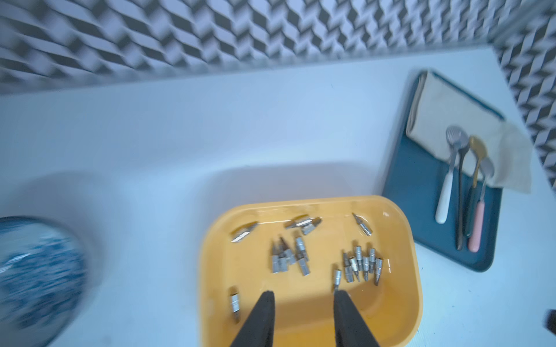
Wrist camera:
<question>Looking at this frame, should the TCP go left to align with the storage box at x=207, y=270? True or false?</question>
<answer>true</answer>
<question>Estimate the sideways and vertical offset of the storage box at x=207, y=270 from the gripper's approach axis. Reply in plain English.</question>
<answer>Move the gripper 8 cm left and 9 cm down.</answer>
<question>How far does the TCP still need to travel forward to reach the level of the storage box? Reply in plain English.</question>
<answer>8 cm.</answer>
